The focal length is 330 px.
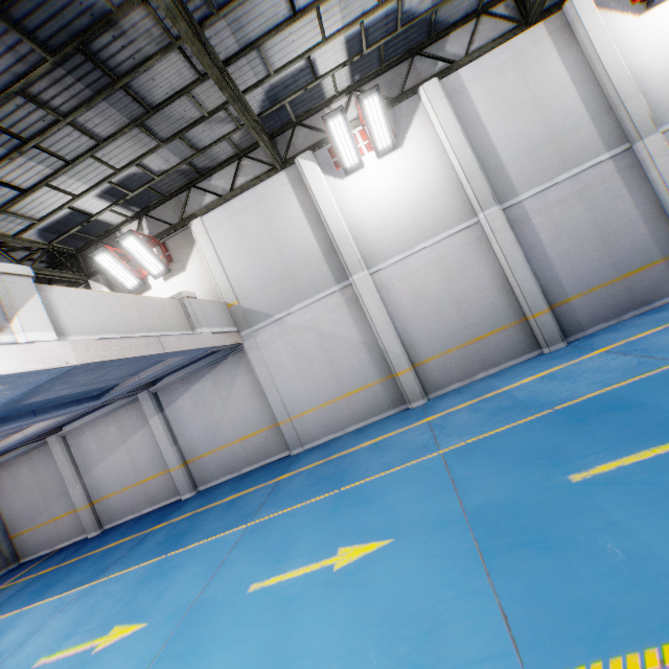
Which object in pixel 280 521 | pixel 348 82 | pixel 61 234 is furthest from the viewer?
pixel 61 234

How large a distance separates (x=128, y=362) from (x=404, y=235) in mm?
7504

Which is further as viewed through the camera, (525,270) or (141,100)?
(525,270)

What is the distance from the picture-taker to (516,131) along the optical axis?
898 cm

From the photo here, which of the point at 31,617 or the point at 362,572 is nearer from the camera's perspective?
the point at 362,572

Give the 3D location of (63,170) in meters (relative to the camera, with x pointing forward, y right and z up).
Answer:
(8.12, -6.59, 3.97)

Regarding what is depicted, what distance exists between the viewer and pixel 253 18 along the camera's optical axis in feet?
22.1

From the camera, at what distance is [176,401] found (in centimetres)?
1117

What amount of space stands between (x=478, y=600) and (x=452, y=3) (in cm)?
1220

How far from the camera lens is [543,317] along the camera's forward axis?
8820 millimetres

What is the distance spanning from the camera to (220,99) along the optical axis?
8.23m

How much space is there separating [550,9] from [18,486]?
74.3ft

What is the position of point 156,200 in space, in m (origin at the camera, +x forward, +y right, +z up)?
(10.77, -5.74, 4.33)

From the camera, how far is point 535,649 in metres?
2.30

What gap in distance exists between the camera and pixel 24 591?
8953 millimetres

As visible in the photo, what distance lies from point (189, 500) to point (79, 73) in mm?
11029

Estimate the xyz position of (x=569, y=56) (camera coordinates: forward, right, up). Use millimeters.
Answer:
(8719, 6117, 7234)

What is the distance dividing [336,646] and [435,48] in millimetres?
12779

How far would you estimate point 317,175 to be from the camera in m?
9.69

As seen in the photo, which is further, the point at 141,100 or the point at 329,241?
the point at 329,241

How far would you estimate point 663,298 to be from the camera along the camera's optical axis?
28.1ft

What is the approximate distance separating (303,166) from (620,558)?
403 inches

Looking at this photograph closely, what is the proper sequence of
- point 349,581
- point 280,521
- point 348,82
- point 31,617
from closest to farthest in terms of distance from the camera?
1. point 349,581
2. point 280,521
3. point 31,617
4. point 348,82
